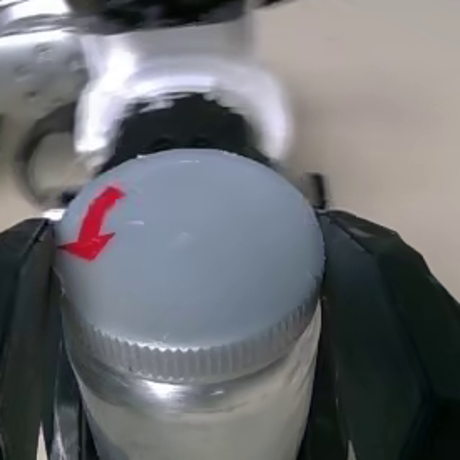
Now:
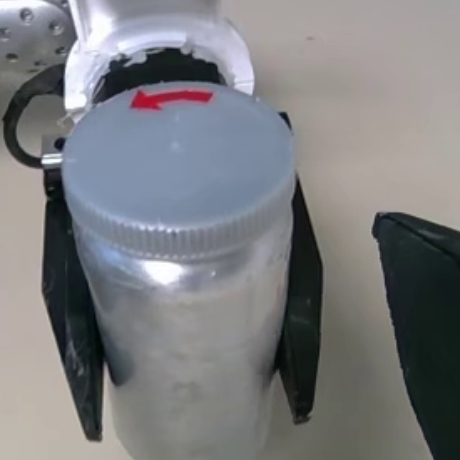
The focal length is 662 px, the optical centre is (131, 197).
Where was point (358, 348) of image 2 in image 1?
hidden
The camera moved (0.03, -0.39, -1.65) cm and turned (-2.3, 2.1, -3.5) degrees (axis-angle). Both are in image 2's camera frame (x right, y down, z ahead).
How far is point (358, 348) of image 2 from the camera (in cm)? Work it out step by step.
Same point in image 1: hidden, so can't triangulate
Depth: about 28.2 cm
